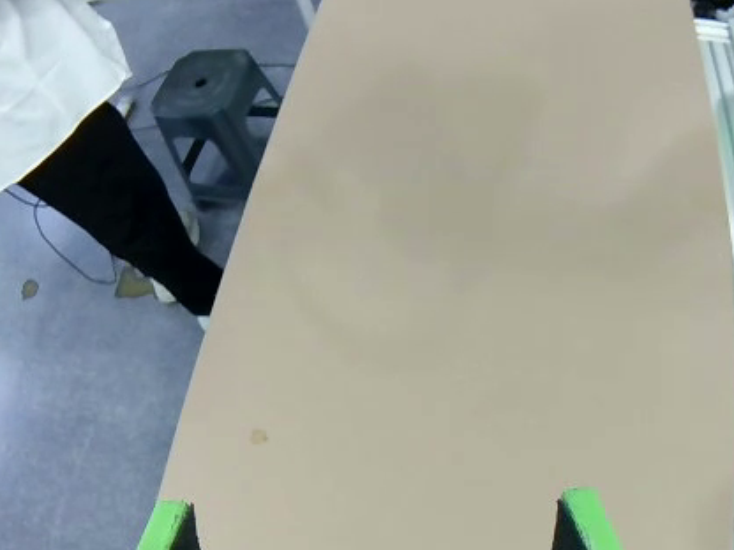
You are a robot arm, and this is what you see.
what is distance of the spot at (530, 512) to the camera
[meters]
The spot at (530, 512) sits about 0.567 meters away.
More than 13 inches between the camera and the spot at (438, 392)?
Yes.
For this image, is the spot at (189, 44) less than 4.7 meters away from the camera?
Yes.
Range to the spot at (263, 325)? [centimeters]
72.9 centimeters, roughly.
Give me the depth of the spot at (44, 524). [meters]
1.617 meters from the camera.
